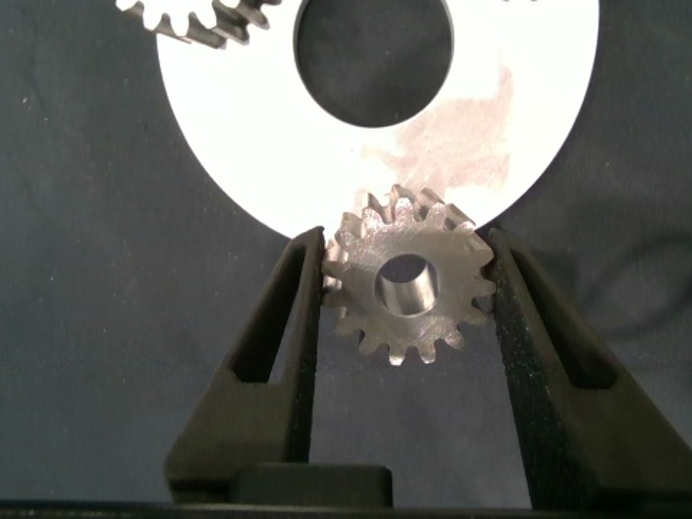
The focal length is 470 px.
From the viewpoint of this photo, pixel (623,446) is 6.6 cm away.
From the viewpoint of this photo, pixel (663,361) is 18.1 cm away.
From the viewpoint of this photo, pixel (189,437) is 6.9 cm away.
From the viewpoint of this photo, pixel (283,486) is 6.1 cm away.
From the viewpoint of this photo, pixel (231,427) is 7.0 cm away.
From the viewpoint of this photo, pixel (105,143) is 16.8 cm away.
